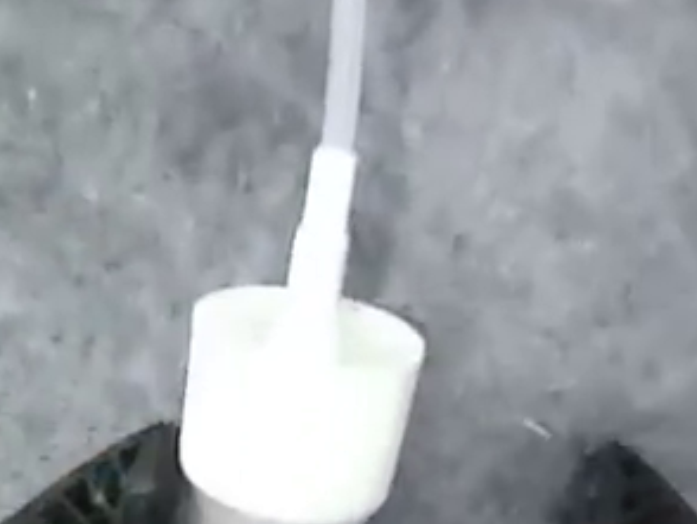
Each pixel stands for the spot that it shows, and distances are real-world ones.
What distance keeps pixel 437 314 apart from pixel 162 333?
3.4 centimetres

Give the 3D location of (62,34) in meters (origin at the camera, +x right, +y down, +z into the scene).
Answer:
(-0.033, -0.026, 0.124)

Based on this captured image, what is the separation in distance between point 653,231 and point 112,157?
0.07 metres

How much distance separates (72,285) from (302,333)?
32 mm

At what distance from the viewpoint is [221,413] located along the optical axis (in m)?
0.12

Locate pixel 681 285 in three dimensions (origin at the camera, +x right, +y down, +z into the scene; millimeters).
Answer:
(40, 3, 132)

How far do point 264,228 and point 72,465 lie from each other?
40 mm

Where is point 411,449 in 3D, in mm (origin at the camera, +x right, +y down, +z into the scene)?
(8, 24, 136)

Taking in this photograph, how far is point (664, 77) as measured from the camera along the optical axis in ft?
0.41

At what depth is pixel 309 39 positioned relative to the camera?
125mm

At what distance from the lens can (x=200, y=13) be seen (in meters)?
0.12

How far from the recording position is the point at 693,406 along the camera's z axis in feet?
0.45

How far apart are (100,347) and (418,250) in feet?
0.14

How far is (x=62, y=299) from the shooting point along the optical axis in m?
0.13

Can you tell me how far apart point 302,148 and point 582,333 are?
4.1 centimetres

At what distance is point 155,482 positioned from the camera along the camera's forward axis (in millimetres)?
123

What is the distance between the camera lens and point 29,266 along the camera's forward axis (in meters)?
0.13

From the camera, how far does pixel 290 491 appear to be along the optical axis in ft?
0.40
